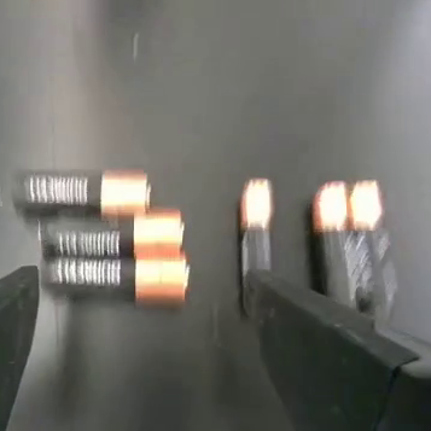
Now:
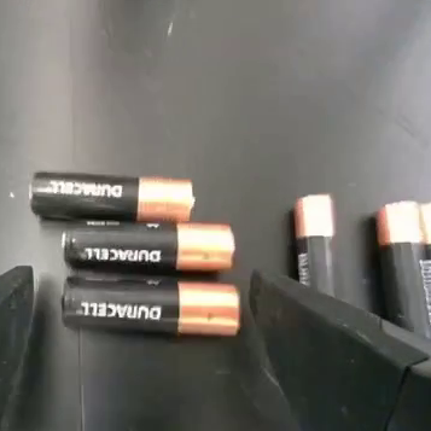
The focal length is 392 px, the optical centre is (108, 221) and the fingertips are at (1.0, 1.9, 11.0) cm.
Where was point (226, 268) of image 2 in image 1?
[177, 250]
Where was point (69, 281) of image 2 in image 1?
[47, 268]
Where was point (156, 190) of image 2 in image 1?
[115, 187]
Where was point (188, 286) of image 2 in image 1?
[144, 269]
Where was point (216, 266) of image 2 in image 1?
[168, 249]
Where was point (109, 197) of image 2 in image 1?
[77, 193]
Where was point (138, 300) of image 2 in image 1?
[103, 281]
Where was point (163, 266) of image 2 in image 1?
[122, 253]
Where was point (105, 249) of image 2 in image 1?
[74, 240]
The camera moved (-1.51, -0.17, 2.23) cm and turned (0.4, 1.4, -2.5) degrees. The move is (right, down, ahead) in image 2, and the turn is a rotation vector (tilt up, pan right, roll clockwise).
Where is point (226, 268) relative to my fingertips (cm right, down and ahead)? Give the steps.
Match in image 1: (177, 250)
Lens distortion: small
Without the rotation = (177, 250) rotated by (-0.4, -1.4, 2.5) degrees = (166, 255)
Shift in x = 166 - 226 = -60 px
Pixels from centre = 166 - 108 = 58 px
Depth = (focal length · move right - pixels from centre · move ahead) / shift = (392 · (-1.51) - 58 · 2.23) / (-60) = (-591.92 - 129.34) / (-60) = -721.26 / (-60) = 12.0 cm
Right of the camera = (x - centre x) · depth / focal length = (226 - 108) · 12.0 / 392 = 3.6 cm
Down from the camera = (y - centre y) · depth / focal length = (268 - 221) · 12.0 / 392 = 1.4 cm
Offset = (right, down, depth) - fingertips = (3.6, 1.4, 12.0) - (1.0, 1.9, 11.0) = (2.6, -0.5, 1.0) cm
Between the fingers? maybe
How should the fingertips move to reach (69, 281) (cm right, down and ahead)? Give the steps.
Match in image 1: (47, 268)
Lens distortion: small
Without the rotation = (47, 268) rotated by (-0.4, -1.4, 2.5) degrees = (35, 268)
Shift in x = 35 - 69 = -34 px
Pixels from centre = 35 - 108 = -73 px
Depth = (focal length · move right - pixels from centre · move ahead) / shift = (392 · (-1.51) - (-73) · 2.23) / (-34) = (-591.92 - (-162.79)) / (-34) = -429.13 / (-34) = 12.6 cm
Right of the camera = (x - centre x) · depth / focal length = (69 - 108) · 12.6 / 392 = -1.3 cm
Down from the camera = (y - centre y) · depth / focal length = (281 - 221) · 12.6 / 392 = 1.9 cm
Offset = (right, down, depth) - fingertips = (-1.3, 1.9, 12.6) - (1.0, 1.9, 11.0) = (-2.3, 0.0, 1.6) cm
Between the fingers? no
